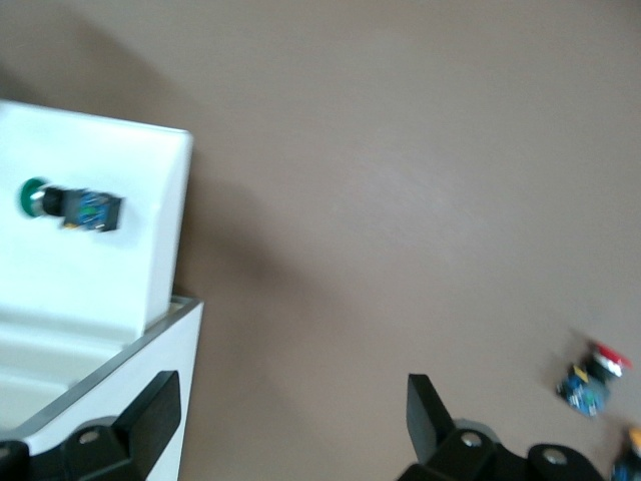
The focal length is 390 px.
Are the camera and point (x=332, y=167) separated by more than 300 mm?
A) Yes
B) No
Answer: A
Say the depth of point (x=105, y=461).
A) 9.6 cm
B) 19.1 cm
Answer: A
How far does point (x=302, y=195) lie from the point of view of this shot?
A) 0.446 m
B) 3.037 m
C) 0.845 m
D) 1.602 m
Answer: A
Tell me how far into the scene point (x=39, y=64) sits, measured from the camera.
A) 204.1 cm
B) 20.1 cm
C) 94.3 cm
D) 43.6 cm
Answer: D
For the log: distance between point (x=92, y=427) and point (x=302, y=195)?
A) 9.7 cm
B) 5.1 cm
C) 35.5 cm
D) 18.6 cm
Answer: C
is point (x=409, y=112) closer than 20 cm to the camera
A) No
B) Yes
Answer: A
